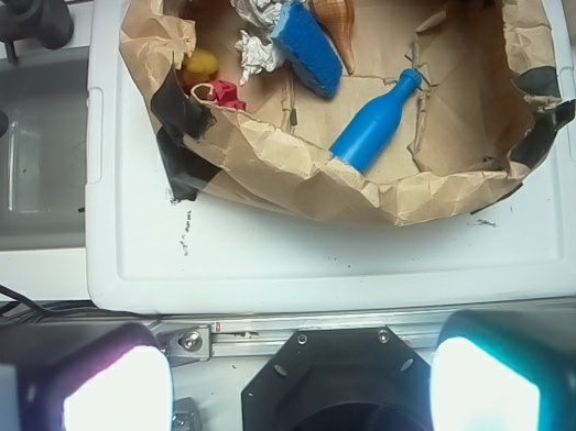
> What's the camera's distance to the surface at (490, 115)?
Roughly 268 mm.
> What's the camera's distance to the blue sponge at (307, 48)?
Roughly 249 mm.
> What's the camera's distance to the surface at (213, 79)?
Roughly 291 mm.
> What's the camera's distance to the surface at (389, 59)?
Roughly 294 mm.
